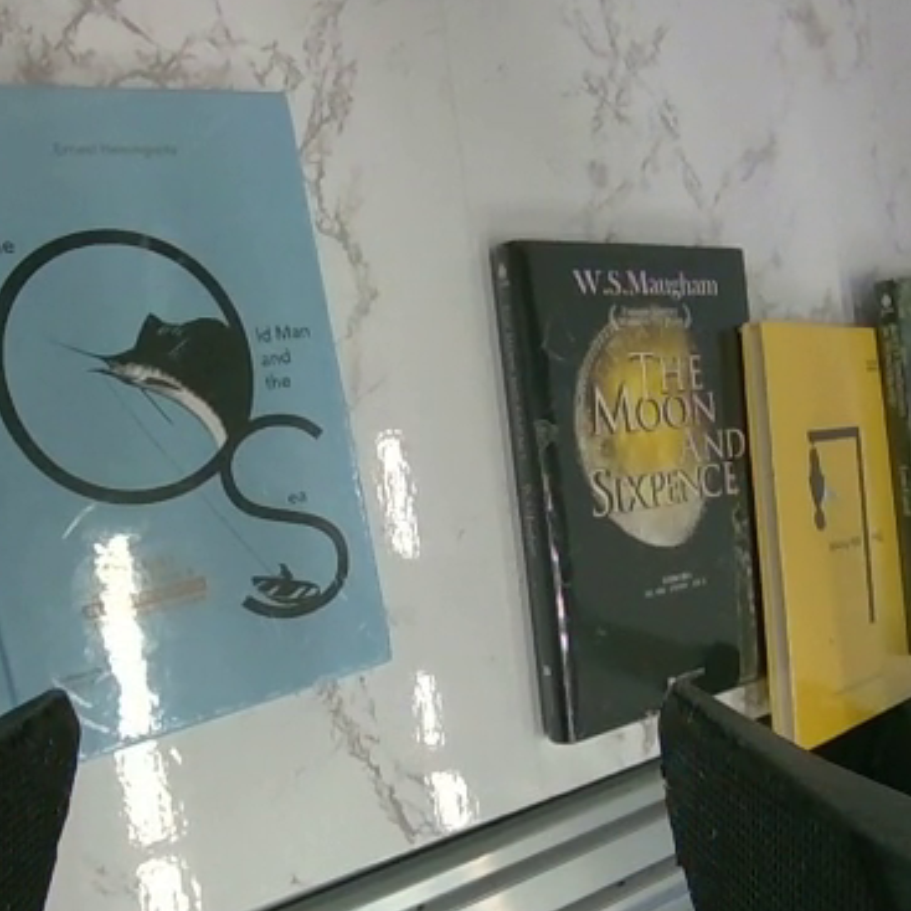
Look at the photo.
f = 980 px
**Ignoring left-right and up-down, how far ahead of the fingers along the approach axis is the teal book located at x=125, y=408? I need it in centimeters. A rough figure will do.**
Roughly 17 centimeters

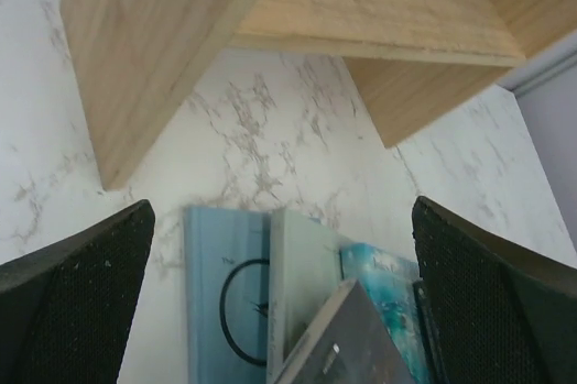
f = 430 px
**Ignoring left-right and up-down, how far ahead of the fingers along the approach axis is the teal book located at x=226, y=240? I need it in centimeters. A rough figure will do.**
Roughly 10 centimeters

